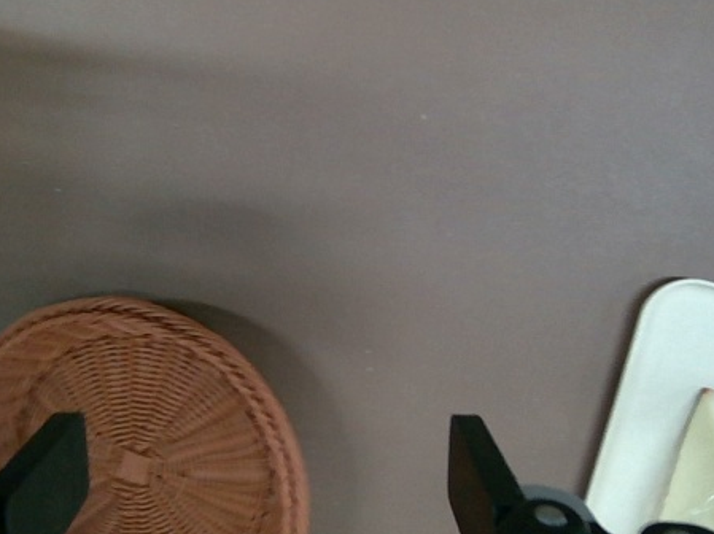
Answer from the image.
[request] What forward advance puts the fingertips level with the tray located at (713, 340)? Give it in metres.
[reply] The tray located at (713, 340): 0.261 m.
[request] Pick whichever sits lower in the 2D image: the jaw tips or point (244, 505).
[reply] In the 2D image, point (244, 505) appears lower than the jaw tips.
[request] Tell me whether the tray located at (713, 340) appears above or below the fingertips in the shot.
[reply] In the shot, the tray located at (713, 340) is above the fingertips.
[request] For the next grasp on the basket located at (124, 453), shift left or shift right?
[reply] Left, no doubt.
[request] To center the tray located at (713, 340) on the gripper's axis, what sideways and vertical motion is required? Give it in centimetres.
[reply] The in-plane displacement from the gripper axis to the tray located at (713, 340) amounts to 29.3 cm right and 7.6 cm down.
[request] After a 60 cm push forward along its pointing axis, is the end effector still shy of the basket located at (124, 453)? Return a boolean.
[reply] False
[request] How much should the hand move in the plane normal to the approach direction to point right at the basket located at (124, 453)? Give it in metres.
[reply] Move the gripper 0.144 m left and 0.189 m down.
